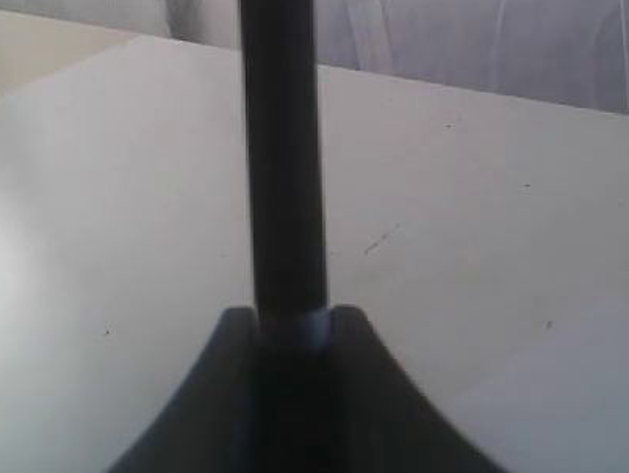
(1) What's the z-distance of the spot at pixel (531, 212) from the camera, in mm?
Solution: The camera is 604 millimeters from the spot at pixel (531, 212).
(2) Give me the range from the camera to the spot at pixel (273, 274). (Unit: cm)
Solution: It's 9.6 centimeters away.
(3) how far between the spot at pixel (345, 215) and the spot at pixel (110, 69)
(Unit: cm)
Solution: It's about 64.5 centimeters.
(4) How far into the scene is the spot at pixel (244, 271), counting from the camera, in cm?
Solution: Depth: 60.7 centimeters.
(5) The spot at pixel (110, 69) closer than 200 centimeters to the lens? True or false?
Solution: true
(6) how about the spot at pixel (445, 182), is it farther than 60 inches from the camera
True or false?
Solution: false
